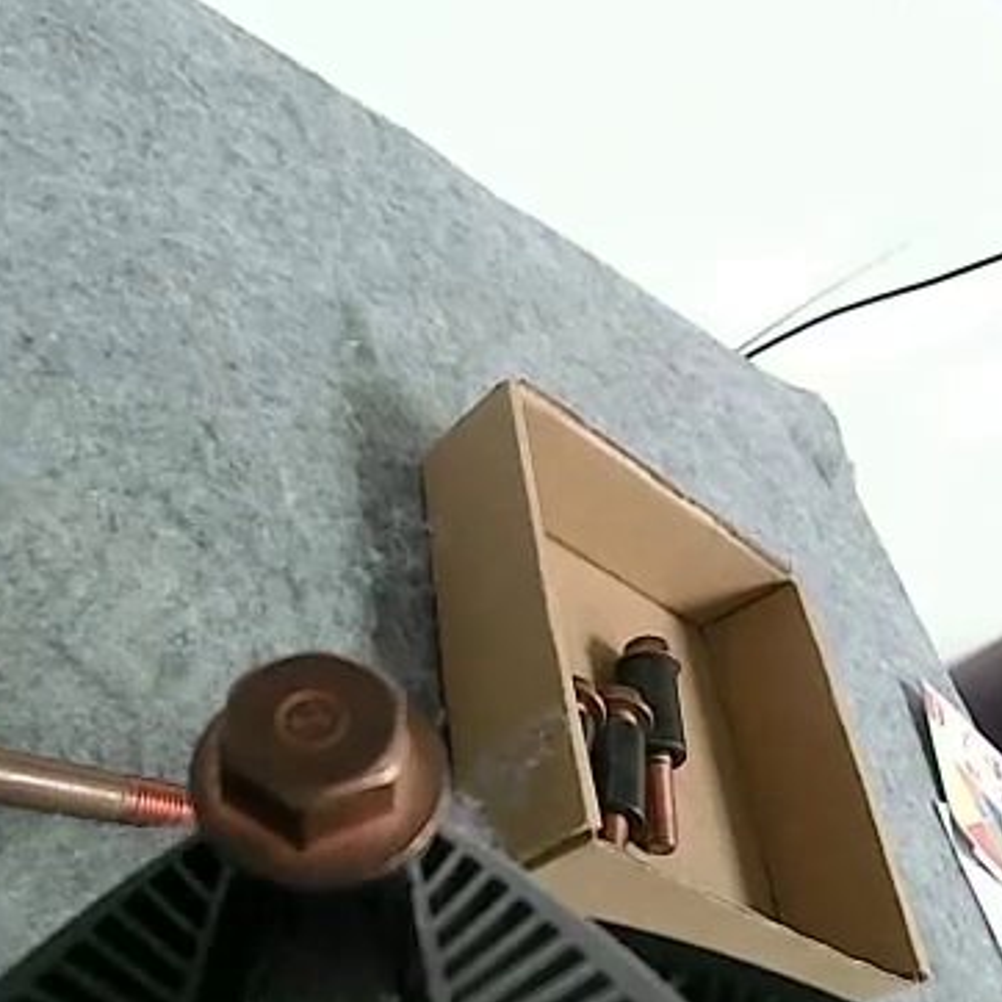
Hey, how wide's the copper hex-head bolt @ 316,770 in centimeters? 2.2cm
